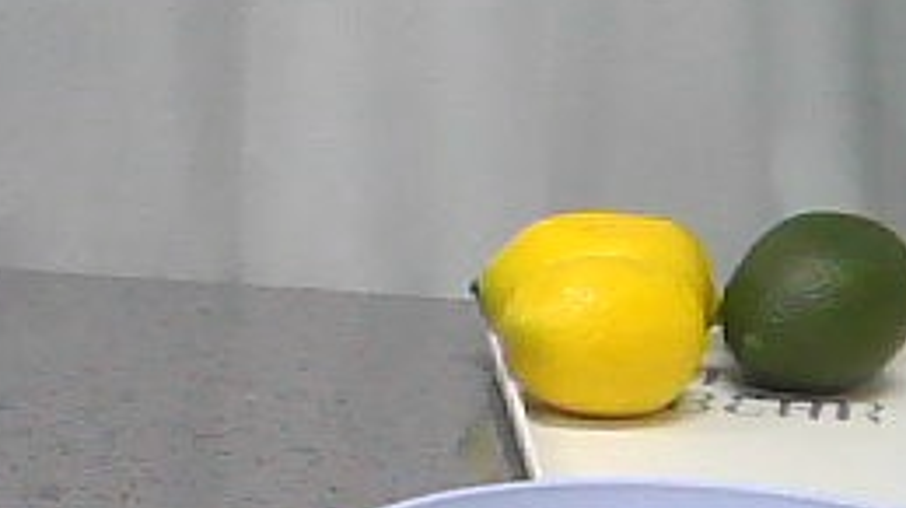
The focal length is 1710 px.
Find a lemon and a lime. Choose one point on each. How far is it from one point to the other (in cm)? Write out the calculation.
Lemon: pixel (603, 338), depth ≈ 57.6 cm
Lime: pixel (827, 292), depth ≈ 62.0 cm
Gap across the image ≈ 9.1 cm
Depth gap = 62.0 - 57.6 = 4.4 cm
Straight-line distance = √(gap across the image² + depth gap²) = √(9.1² + 4.4²) = 10.1 cm
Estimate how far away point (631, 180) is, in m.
0.77
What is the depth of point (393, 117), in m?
0.77
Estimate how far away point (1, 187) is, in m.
0.78
